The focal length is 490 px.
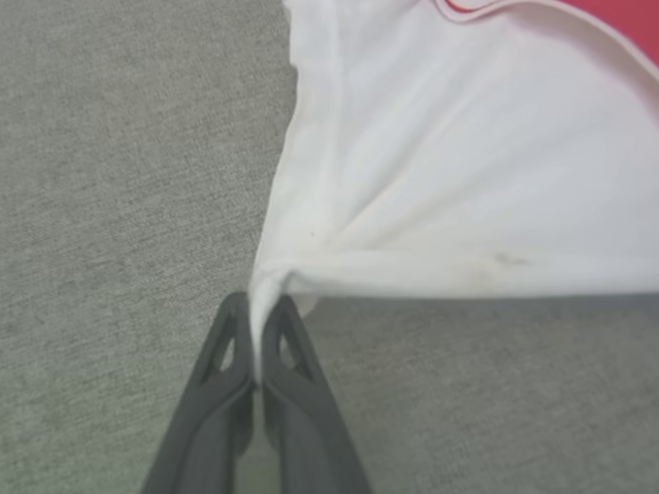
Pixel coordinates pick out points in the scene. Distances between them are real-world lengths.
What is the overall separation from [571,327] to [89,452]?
0.122 meters

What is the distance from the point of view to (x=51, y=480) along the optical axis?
0.106 m

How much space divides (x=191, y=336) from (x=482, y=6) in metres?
0.152

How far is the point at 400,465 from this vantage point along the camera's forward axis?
0.110 m

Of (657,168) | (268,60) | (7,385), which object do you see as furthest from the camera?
(268,60)

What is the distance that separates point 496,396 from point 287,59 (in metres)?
0.128

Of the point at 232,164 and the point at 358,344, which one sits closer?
the point at 358,344

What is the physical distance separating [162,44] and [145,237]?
3.49 inches

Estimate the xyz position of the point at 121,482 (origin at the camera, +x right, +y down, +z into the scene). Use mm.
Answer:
(-48, 55, 107)

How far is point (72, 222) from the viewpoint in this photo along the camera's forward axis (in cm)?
14.1

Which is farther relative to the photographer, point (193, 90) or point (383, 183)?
point (193, 90)

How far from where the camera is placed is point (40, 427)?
0.368 feet

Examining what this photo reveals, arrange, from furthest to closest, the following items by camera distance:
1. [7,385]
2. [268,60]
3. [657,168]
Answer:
[268,60]
[657,168]
[7,385]

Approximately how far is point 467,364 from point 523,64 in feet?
0.333

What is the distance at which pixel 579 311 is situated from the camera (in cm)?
12.8

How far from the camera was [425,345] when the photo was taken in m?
0.124

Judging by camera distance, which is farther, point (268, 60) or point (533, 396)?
point (268, 60)

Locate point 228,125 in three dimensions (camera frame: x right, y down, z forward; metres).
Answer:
(-0.033, -0.040, 0.159)

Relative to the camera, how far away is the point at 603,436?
4.52 inches

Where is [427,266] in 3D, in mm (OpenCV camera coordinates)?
(24, 5, 126)

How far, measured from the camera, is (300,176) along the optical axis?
141 millimetres

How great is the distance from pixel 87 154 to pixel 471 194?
0.120 metres

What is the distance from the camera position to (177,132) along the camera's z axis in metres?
0.158
